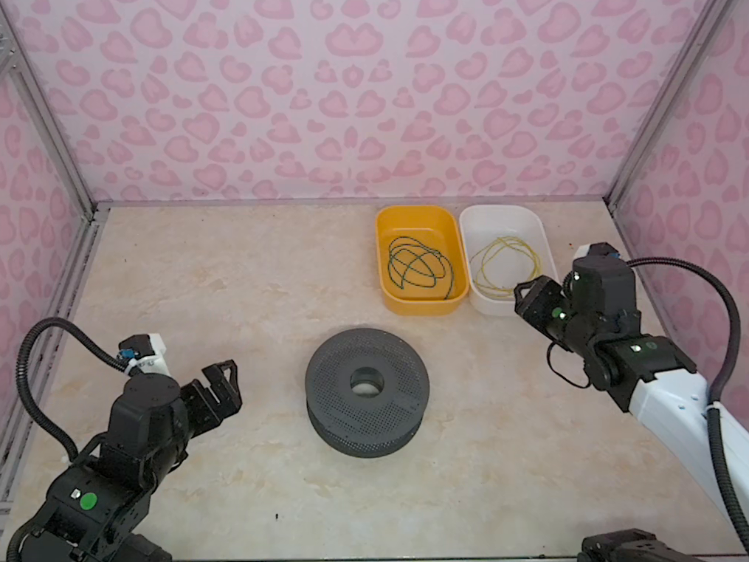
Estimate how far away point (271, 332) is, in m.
1.030
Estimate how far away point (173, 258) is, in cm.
114.1
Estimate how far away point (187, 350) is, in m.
0.996
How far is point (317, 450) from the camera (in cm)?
88.5
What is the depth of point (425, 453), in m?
0.881
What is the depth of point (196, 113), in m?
1.091
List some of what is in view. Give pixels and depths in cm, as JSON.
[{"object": "dark grey cable spool", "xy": [378, 426], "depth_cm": 83.7}, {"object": "green cable", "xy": [410, 261], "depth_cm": 111.1}, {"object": "yellow plastic bin", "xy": [423, 252], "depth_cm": 111.9}]
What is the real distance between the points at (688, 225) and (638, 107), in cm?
24.7
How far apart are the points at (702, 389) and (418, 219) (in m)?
0.636
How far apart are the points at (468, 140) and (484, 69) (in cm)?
16.4
